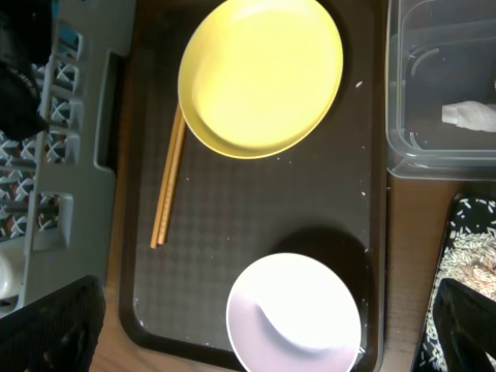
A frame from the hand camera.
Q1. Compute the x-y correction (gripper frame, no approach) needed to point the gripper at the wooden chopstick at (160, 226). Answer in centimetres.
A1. Left by 12.4 centimetres / down by 13.7 centimetres.

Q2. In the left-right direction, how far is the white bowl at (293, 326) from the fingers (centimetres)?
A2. Right by 2.7 centimetres.

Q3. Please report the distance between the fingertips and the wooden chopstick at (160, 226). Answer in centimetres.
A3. ~32.2 centimetres.

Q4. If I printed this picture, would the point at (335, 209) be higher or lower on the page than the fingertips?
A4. Higher.

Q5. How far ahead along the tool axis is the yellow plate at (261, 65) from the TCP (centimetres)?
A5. ~31.4 centimetres.

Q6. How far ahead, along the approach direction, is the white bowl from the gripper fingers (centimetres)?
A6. ~16.6 centimetres.

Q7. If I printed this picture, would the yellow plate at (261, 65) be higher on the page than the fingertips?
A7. Yes.

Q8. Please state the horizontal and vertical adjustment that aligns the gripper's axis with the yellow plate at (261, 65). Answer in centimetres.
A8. Left by 0.5 centimetres / up by 3.8 centimetres.

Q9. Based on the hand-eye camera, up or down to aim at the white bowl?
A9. Down.

